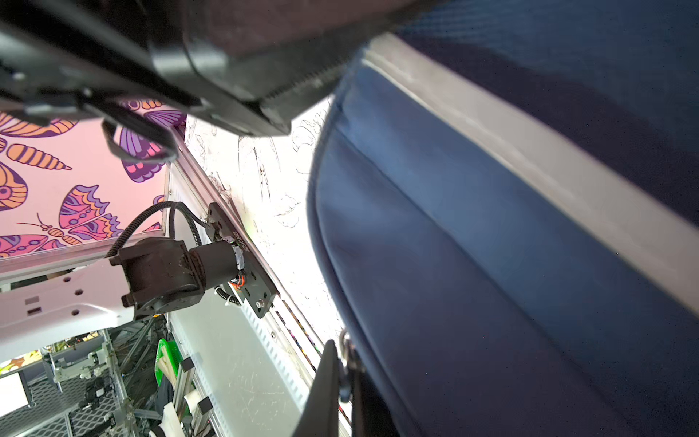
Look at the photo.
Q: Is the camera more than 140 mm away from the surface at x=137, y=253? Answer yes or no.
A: Yes
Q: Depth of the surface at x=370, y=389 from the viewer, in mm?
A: Approximately 68 mm
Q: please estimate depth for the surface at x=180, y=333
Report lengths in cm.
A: Approximately 71.4 cm
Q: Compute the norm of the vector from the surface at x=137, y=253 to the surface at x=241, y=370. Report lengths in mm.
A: Approximately 306 mm
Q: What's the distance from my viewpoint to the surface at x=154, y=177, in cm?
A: Approximately 56.4 cm
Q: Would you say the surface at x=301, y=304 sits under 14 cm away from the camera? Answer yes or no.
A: No
